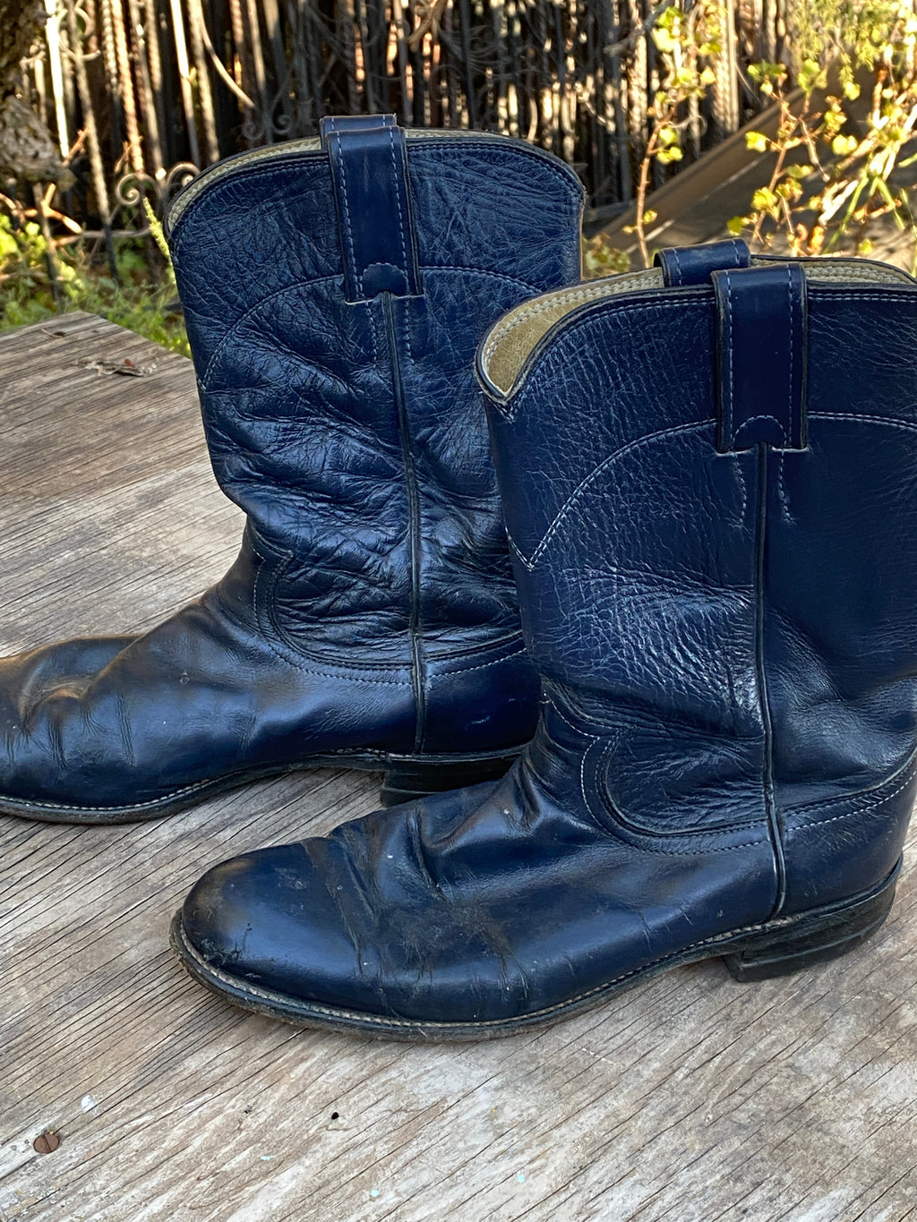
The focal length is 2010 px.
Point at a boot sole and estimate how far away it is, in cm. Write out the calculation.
Pixel: (733, 948)
Endpoints: (201, 983), (880, 924)
Size in pixels = sqrt((880 - 201)^2 + (983 - 924)^2) = 682 px
Actual size: about 27.7 cm
Depth = focal length * actual size / size in pixels = 2010 * 27.7 / 682 = 81.6 cm
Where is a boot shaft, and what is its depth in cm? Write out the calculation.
Pixel: (368, 371)
Endpoints: (368, 121), (373, 659)
Size in pixels = sqrt((373 - 368)^2 + (659 - 121)^2) = 538 px
Actual size: about 23.7 cm
Depth = focal length * actual size / size in pixels = 2010 * 23.7 / 538 = 88.5 cm
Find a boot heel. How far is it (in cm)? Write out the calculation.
Pixel: (812, 939)
Endpoints: (732, 974), (894, 897)
Size in pixels = sqrt((894 - 732)^2 + (974 - 897)^2) = 179 px
Actual size: about 7.3 cm
Depth = focal length * actual size / size in pixels = 2010 * 7.3 / 179 = 82.0 cm
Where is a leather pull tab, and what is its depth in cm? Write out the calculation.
Pixel: (762, 358)
Endpoints: (759, 441), (762, 268)
Size in pixels = sqrt((762 - 759)^2 + (441 - 268)^2) = 173 px
Actual size: about 6.2 cm
Depth = focal length * actual size / size in pixels = 2010 * 6.2 / 173 = 72.0 cm
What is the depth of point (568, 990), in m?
0.796
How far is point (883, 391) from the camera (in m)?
0.722
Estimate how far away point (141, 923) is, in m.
0.866
